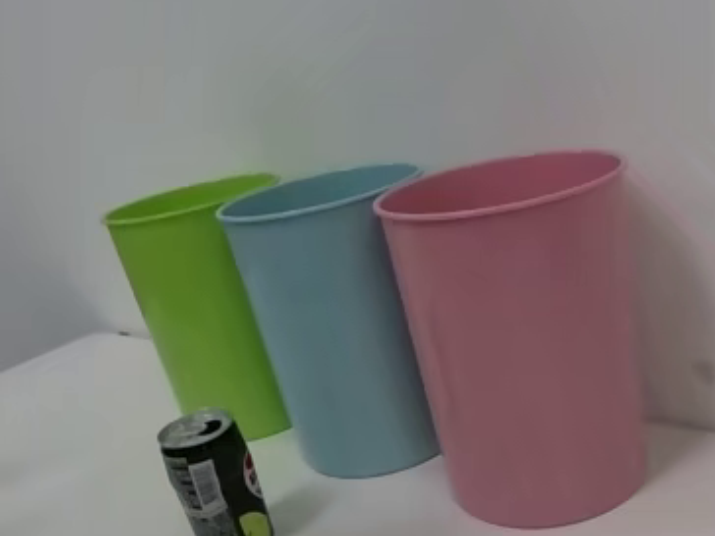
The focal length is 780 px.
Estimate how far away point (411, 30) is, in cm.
60.1
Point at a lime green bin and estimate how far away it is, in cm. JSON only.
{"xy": [195, 297], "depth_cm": 66.9}
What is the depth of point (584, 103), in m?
0.543
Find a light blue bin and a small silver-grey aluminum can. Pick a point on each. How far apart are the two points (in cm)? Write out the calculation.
Light blue bin: at (336, 317), depth ≈ 56.9 cm
Small silver-grey aluminum can: at (215, 485), depth ≈ 52.3 cm
Gap across the image ≈ 14.0 cm
Depth gap = 56.9 - 52.3 = 4.6 cm
Straight-line distance = sqrt(gap across the image^2 + depth gap^2) = sqrt(14.0^2 + 4.6^2) = 14.7 cm
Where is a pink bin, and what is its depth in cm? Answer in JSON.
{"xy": [525, 336], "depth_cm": 46.4}
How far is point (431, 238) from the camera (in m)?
0.448
